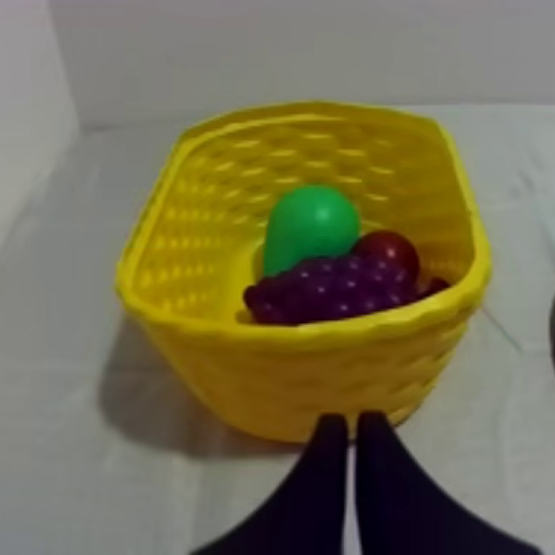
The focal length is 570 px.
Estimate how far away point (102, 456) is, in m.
0.318
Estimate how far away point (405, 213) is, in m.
0.416
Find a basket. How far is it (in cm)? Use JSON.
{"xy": [298, 369], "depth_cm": 25.5}
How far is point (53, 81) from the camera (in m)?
0.597
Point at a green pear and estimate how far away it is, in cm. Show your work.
Position in the image: (312, 223)
Edge pixels: (265, 238), (356, 209)
Size in pixels = sqrt((356 - 265)^2 + (238 - 209)^2) = 96 px
Real size ≈ 6.5 cm
Distance = focal length * real size / size in pixels = 570 * 6.5 / 96 = 38.6 cm
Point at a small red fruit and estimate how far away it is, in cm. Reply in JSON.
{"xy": [388, 251], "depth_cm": 36.9}
